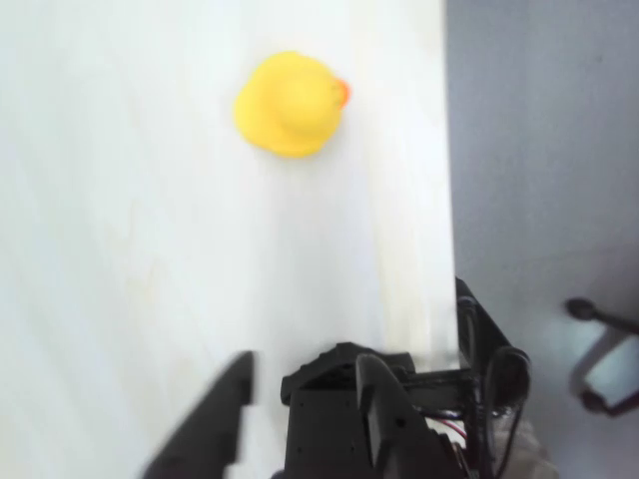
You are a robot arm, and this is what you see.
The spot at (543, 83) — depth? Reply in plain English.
The depth of the spot at (543, 83) is 876 mm.
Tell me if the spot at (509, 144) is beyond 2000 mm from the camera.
No.
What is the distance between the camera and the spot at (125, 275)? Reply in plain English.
The distance between the camera and the spot at (125, 275) comes out to 238 mm.
